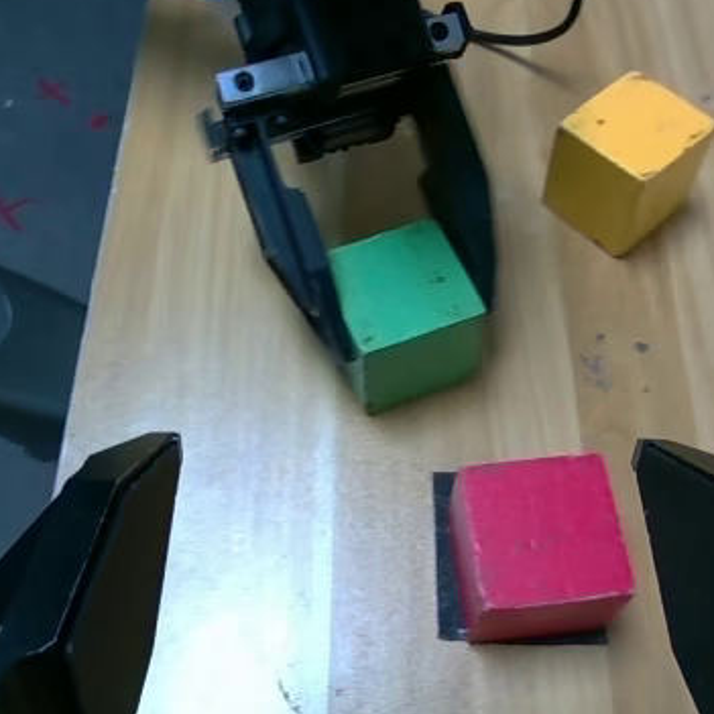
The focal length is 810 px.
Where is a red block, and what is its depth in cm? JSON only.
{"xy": [544, 568], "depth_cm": 20.6}
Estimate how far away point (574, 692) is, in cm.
22.8
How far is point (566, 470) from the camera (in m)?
0.218
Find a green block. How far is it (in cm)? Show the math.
Pixel: (407, 298)
Edge pixels: (381, 234), (433, 392)
Size in the image = sqrt((433 - 381)^2 + (392 - 234)^2) = 166 px
Actual size: about 5.5 cm
Depth = focal length * actual size / size in the image = 810 * 5.5 / 166 = 26.8 cm
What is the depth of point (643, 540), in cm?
24.8
